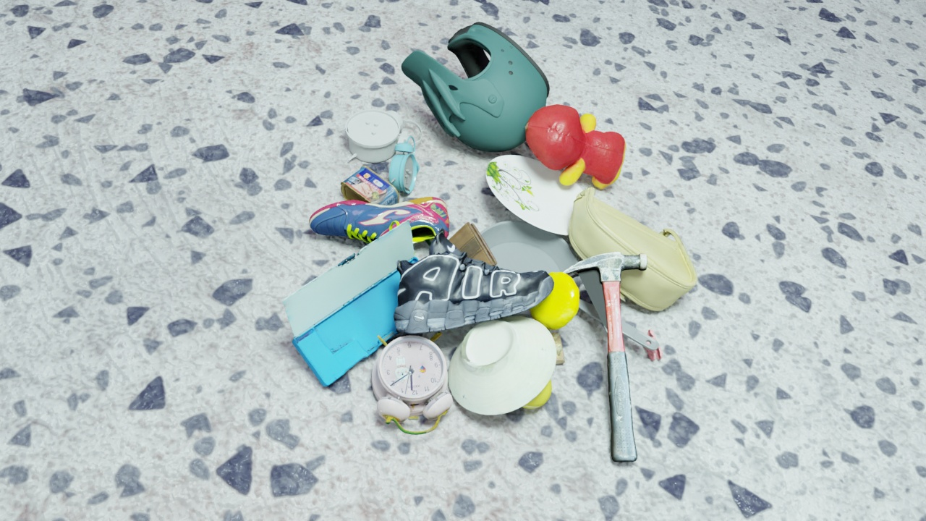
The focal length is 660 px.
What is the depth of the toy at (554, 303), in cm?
105.1
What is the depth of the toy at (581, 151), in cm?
127.2
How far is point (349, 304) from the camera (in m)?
1.004
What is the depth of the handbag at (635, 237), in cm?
117.0
